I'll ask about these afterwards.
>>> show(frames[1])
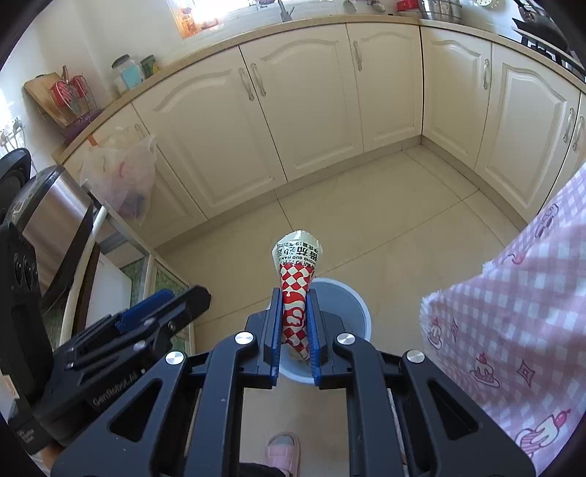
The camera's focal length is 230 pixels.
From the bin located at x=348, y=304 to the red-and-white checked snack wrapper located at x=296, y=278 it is 45.6 centimetres.
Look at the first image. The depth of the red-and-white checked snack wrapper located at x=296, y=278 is 11.8 centimetres.
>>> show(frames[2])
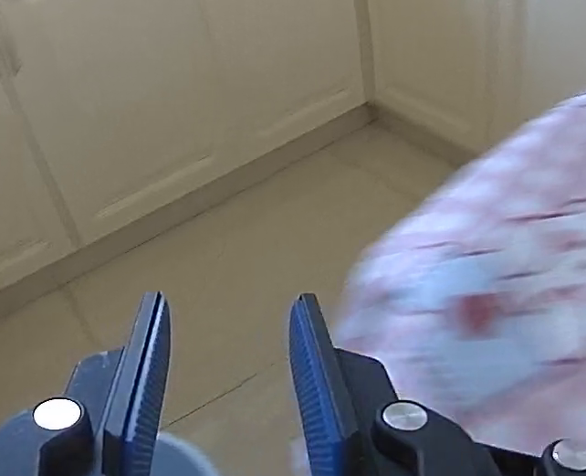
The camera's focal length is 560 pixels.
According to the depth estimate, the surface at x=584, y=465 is 7.0 centimetres from the camera.
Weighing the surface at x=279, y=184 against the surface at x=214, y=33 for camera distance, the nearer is the surface at x=214, y=33.
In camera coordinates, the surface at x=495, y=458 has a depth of 8.0 centimetres.
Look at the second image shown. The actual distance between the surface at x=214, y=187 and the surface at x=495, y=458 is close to 132.2 centimetres.
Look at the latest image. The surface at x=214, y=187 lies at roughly 137.3 centimetres from the camera.
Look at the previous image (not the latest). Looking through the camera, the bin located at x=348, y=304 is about 53.1 centimetres away.
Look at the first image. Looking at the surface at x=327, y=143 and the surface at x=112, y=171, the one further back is the surface at x=327, y=143.
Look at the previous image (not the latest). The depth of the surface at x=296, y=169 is 103.6 centimetres.
